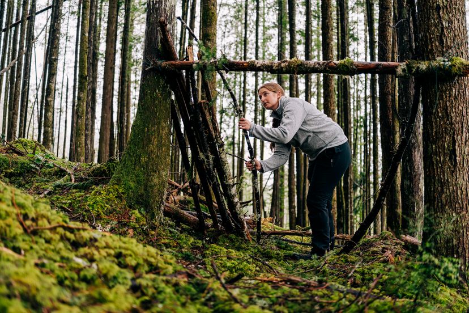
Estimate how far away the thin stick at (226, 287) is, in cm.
175.2
